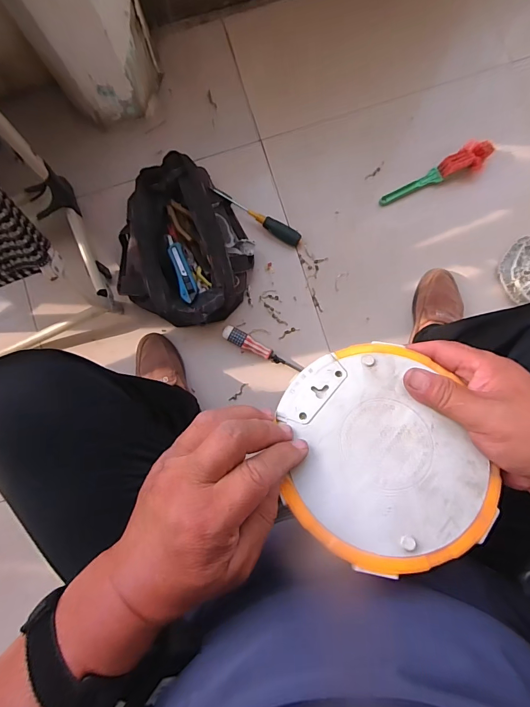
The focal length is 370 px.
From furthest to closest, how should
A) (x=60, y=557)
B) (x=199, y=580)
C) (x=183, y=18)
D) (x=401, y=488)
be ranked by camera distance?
(x=183, y=18) > (x=60, y=557) > (x=401, y=488) > (x=199, y=580)

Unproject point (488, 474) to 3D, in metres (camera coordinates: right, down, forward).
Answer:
(0.152, 0.082, 0.255)

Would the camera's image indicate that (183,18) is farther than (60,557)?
Yes

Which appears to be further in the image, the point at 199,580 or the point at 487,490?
the point at 487,490

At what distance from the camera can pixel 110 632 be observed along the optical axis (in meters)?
0.221

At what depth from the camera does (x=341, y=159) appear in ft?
2.701

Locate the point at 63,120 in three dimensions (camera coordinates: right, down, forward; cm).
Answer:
(-44.0, -50.9, 81.6)

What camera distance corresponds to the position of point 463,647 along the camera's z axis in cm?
22.3

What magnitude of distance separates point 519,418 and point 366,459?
0.320 ft

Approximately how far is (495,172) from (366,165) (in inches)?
10.83

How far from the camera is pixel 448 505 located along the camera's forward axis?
24.5 centimetres

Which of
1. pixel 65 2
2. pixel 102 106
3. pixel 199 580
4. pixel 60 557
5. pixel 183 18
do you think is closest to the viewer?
pixel 199 580

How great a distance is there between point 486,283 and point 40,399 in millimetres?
826

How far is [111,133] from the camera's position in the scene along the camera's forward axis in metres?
0.822

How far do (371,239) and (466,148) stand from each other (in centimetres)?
26.0

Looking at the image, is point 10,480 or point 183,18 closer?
point 10,480

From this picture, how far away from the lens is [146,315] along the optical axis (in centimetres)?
82.1

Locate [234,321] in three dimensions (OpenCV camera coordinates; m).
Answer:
(-0.066, -0.068, 0.803)

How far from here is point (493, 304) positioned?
2.514 ft

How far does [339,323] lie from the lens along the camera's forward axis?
0.803 m

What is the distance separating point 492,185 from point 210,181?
0.606 meters

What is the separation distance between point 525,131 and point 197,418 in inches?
40.27

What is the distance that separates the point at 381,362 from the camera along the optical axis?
0.947 ft
